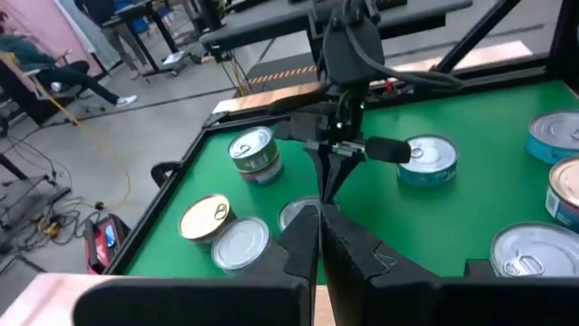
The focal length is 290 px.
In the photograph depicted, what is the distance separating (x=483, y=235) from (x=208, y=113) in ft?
9.424

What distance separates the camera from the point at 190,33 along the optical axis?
4893 millimetres

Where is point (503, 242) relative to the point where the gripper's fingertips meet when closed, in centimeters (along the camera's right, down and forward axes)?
(20.6, 5.9, 18.7)

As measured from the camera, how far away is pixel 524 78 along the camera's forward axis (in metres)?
0.505

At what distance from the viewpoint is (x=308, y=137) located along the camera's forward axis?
1.116 ft

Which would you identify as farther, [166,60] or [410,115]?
[166,60]

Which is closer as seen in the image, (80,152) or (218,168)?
(218,168)

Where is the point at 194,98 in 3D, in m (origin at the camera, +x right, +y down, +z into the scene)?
(-1.133, -0.779, 3.375)

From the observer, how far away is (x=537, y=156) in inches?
15.16

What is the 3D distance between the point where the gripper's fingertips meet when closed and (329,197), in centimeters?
29.7

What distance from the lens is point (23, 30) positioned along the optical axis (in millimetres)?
3881

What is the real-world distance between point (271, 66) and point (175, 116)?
1185 mm

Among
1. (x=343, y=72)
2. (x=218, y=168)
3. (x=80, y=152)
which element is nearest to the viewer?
(x=343, y=72)

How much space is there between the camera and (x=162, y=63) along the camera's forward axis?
448.5 cm

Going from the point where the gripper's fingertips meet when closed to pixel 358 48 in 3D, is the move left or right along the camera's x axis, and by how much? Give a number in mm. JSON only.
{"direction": "right", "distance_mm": 55}

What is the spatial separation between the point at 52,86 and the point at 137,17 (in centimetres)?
144.7

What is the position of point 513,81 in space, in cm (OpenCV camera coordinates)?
(39.0, -15.0, 51.2)

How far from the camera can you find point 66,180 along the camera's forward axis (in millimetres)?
2760

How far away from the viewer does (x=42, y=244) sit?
210.2 centimetres

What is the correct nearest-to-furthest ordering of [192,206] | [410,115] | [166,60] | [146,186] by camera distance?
[192,206]
[410,115]
[146,186]
[166,60]

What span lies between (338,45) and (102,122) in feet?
13.721

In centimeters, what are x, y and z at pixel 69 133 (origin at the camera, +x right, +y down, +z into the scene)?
(-286.4, -41.4, 372.5)

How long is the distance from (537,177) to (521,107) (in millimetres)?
160

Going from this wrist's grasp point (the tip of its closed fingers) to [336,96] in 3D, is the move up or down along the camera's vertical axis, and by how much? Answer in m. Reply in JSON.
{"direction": "up", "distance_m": 0.100}

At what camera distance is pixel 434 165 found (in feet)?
1.318

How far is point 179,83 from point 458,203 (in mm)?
4099

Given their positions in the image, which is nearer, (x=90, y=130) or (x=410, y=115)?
(x=410, y=115)
